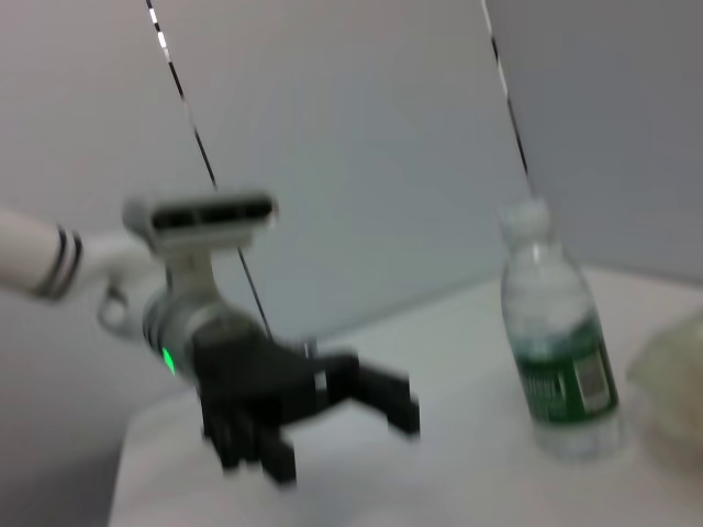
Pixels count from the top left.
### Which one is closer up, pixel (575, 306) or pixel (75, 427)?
pixel (575, 306)

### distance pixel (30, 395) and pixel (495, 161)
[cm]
~64.9 centimetres

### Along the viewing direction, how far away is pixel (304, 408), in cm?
~35.8 centimetres

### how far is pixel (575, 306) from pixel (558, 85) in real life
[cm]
~43.4 centimetres

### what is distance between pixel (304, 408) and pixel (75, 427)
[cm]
~56.1 centimetres

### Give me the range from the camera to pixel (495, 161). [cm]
~89.4 centimetres

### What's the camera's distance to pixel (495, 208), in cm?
~90.6 centimetres

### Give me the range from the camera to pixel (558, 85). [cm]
~77.3 centimetres

